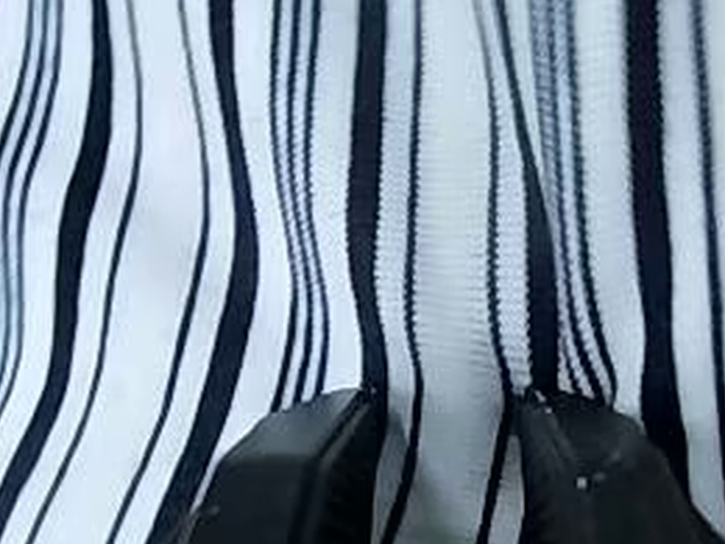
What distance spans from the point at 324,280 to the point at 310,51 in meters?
0.028

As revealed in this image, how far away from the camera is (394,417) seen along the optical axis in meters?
0.100

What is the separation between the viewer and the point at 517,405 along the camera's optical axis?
90 millimetres

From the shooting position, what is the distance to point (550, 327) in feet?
0.307

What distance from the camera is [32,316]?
127 millimetres

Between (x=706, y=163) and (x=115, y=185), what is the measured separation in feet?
0.256

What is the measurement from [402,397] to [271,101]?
1.61 inches

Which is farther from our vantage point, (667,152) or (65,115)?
(65,115)

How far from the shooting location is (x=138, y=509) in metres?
0.119

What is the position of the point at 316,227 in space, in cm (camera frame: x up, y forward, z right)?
(0.5, 10.9, -0.6)

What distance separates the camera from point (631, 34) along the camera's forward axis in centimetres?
9.0

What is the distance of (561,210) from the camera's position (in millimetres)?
94

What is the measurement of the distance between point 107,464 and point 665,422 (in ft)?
0.254

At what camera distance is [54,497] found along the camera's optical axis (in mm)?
124

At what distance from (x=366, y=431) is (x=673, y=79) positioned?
0.160ft

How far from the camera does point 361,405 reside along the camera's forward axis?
89 mm

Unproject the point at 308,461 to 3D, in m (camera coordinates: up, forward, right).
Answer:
(-0.017, 0.076, -0.005)

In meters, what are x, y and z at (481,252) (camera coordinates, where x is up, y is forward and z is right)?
(0.002, 0.098, 0.014)

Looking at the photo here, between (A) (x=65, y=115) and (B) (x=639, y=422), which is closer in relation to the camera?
(B) (x=639, y=422)

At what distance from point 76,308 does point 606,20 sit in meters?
0.080
